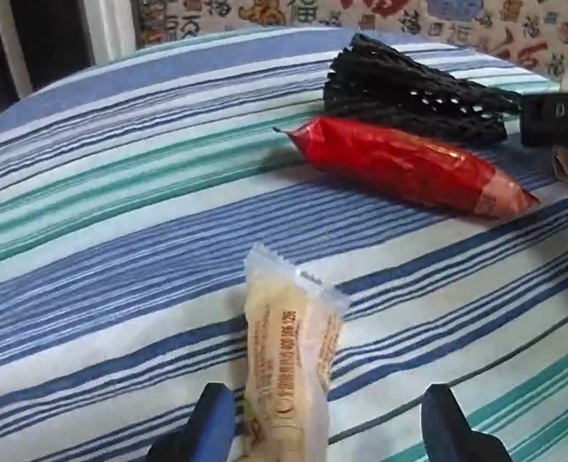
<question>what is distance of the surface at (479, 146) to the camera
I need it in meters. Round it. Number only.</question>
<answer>0.26</answer>
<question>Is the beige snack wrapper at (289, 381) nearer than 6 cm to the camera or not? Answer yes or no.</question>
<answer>No</answer>
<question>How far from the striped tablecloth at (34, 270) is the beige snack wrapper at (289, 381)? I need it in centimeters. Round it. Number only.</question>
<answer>13</answer>
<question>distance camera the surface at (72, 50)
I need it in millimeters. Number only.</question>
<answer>484</answer>
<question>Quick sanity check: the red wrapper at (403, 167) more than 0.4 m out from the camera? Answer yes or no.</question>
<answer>No</answer>
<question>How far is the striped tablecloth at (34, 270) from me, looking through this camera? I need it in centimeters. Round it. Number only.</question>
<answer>19</answer>
